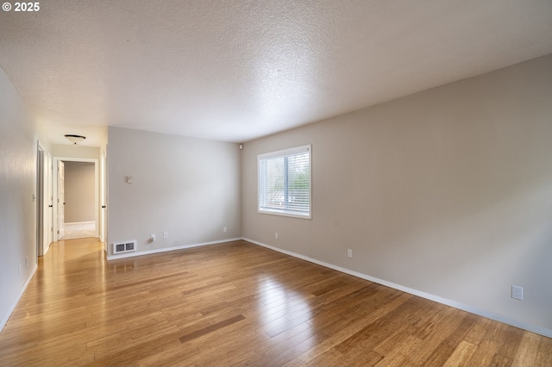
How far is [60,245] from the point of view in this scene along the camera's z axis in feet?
18.9

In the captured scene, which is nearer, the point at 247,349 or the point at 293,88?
the point at 247,349

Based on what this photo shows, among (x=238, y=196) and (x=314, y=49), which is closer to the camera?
(x=314, y=49)

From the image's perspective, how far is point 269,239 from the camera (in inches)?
214

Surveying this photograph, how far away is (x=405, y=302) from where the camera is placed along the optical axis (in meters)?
2.82

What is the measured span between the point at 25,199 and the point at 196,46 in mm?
3251

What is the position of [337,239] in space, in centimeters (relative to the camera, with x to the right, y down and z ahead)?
(102, 92, 399)

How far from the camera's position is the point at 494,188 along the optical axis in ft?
8.14

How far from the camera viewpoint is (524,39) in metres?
1.98

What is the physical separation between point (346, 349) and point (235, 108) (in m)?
3.20

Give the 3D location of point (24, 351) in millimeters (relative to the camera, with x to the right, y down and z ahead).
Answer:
(-2032, 1363, 1947)

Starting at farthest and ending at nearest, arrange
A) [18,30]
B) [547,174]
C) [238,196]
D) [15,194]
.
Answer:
1. [238,196]
2. [15,194]
3. [547,174]
4. [18,30]

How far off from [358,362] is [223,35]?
275 centimetres

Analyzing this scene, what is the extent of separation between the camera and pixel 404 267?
10.3 feet

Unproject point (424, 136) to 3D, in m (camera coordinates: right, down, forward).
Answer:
(1.85, -0.58, 2.99)

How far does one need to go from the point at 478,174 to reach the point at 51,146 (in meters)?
8.61

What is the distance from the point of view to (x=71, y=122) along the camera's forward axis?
427 cm

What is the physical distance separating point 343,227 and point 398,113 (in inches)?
73.9

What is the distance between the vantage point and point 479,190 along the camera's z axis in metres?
2.57

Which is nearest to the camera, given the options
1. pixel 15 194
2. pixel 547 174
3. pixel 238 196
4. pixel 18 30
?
pixel 18 30

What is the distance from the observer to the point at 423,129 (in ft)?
9.86

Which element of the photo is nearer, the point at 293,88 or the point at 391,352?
the point at 391,352

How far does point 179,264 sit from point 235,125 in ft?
8.90
